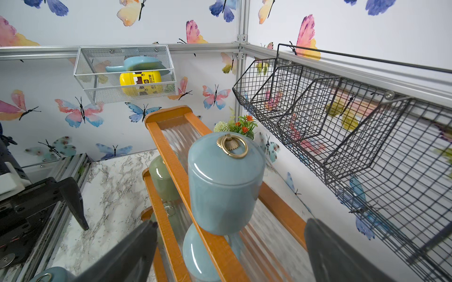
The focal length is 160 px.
**Report the depth value at the blue canister at (x=226, y=159). Report lengths in metres. Answer in a sentence.**
Relative to the camera, the blue canister at (x=226, y=159) sits at a depth of 0.134 m.

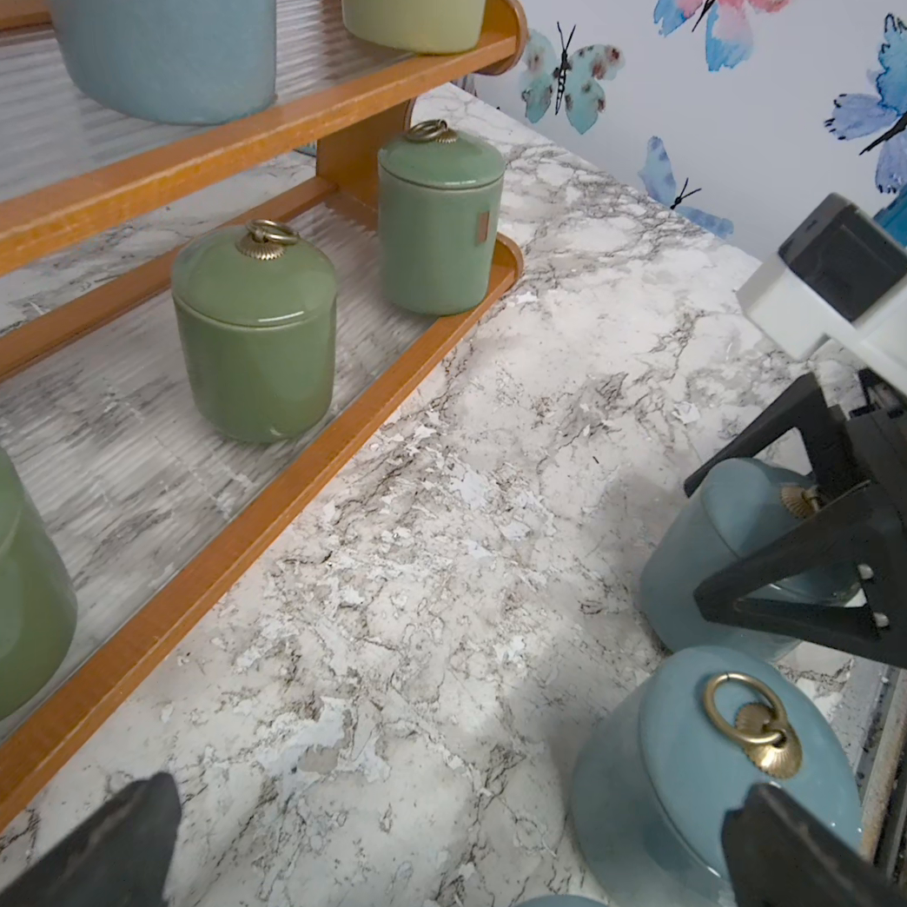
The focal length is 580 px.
**Report the depth value at the blue canister at (x=713, y=729). Report lengths in metres. Answer in a sentence.**
Relative to the camera, the blue canister at (x=713, y=729) sits at a depth of 0.185 m.

